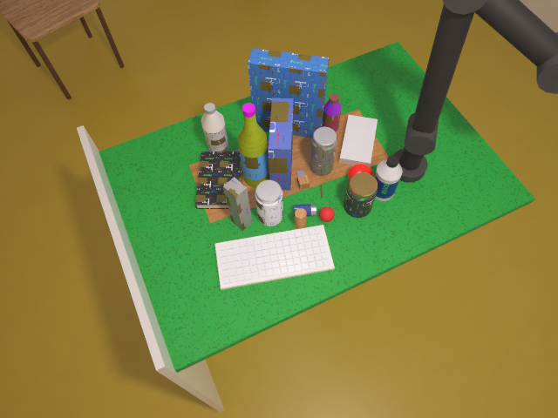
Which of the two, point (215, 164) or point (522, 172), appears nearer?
point (215, 164)

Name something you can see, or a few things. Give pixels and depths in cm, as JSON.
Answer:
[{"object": "jar", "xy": [323, 151], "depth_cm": 122.0}, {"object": "ball", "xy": [327, 214], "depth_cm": 122.8}]

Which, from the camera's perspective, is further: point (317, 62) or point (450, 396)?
point (450, 396)

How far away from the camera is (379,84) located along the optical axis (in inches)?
59.33

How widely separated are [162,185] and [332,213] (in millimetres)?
504

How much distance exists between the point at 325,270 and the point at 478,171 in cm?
55.7

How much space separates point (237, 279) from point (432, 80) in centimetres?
66.9

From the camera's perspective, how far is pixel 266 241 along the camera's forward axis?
1218mm

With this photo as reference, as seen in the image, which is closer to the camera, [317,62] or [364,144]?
[317,62]

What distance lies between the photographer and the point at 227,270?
1184 millimetres

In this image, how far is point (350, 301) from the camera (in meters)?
2.099

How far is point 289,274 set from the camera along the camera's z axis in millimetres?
1175

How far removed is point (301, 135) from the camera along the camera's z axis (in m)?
1.400

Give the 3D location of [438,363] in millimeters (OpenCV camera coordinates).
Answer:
(689, 670, 1960)

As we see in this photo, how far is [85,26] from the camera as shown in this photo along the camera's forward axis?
114.64 inches

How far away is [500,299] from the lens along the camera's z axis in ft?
6.862

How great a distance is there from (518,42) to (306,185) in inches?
24.86

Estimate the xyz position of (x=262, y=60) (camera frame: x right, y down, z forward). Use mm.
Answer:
(-42, -388, 1182)
